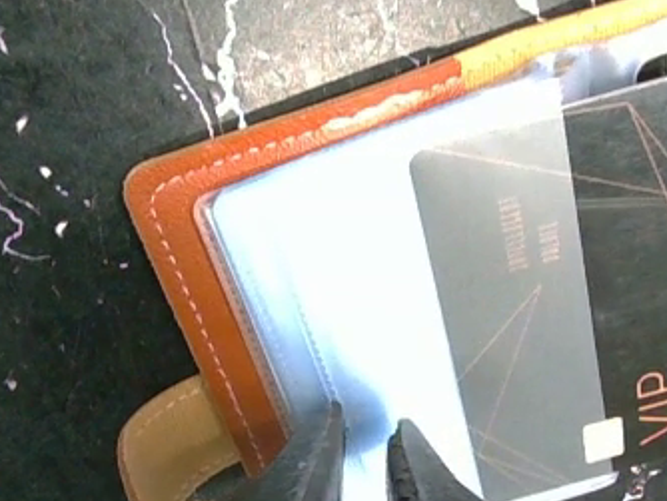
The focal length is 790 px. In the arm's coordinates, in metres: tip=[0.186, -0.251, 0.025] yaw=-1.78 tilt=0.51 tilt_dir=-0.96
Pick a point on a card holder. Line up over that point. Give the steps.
Card holder: pixel (232, 402)
Spot straight below the gripper: (361, 431)
Error right in the image ≈ -0.024 m
Error up in the image ≈ 0.010 m
Image right, in the arm's axes = (cos(yaw), sin(yaw)) = (cos(-1.78), sin(-1.78)) = (-0.208, -0.978)
Image up, in the arm's axes = (-sin(yaw), cos(yaw)) = (0.978, -0.208)
Move = error right × image right + error up × image up = -0.024 × (-0.208, -0.978) + 0.010 × (0.978, -0.208) = (0.015, 0.021) m
Target = tip + move = (0.186, -0.251) + (0.015, 0.021) = (0.201, -0.230) m
Length of the move = √(0.015² + 0.021²) = 0.026 m
Lined up to begin with (within 0.02 m)? 0.026 ≥ 0.02, so no
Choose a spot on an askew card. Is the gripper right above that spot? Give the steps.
Askew card: pixel (570, 252)
Spot straight below the gripper: (361, 431)
Error right in the image ≈ 0.037 m
Error up in the image ≈ 0.033 m
Image right, in the arm's axes = (cos(yaw), sin(yaw)) = (cos(-1.78), sin(-1.78)) = (-0.208, -0.978)
Image up, in the arm's axes = (-sin(yaw), cos(yaw)) = (0.978, -0.208)
Move = error right × image right + error up × image up = 0.037 × (-0.208, -0.978) + 0.033 × (0.978, -0.208) = (0.025, -0.043) m
Target = tip + move = (0.186, -0.251) + (0.025, -0.043) = (0.211, -0.294) m
Length of the move = √(0.025² + (-0.043)²) = 0.050 m
Lined up (within 0.02 m)? 0.050 ≥ 0.02, so no
